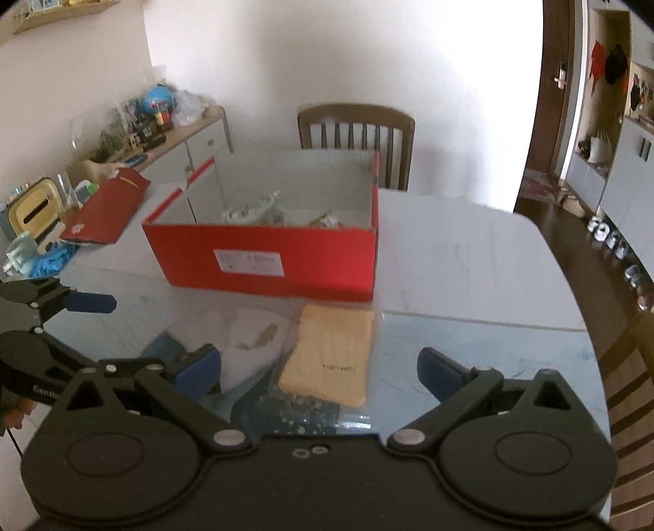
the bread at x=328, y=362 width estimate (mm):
69
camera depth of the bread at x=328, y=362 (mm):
270
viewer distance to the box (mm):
331
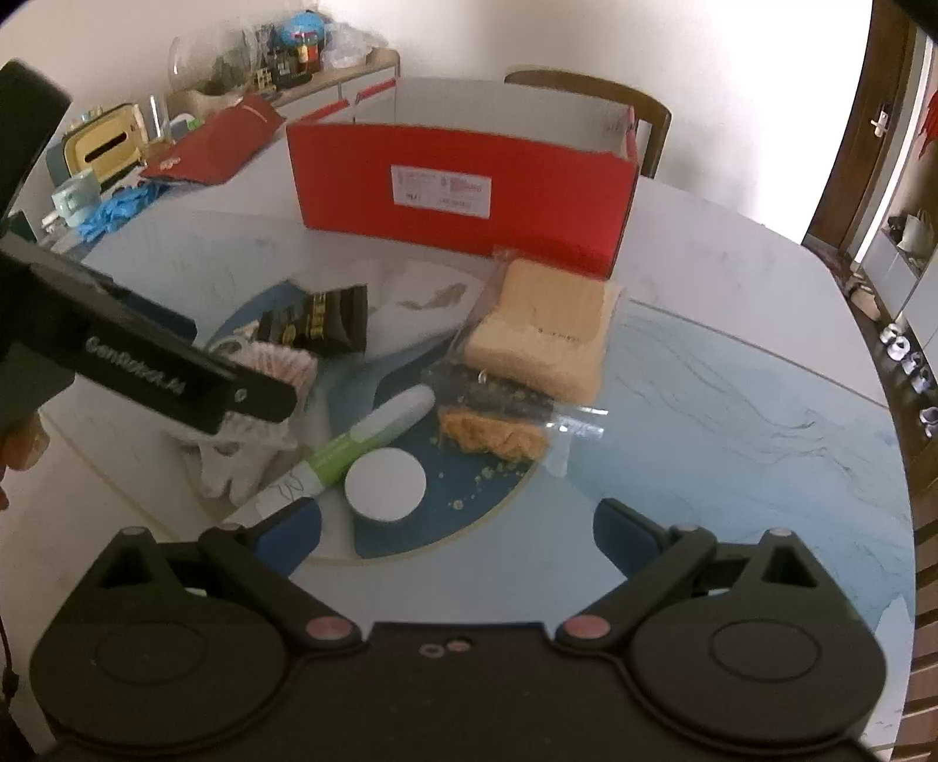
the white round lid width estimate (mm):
39
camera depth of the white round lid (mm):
203
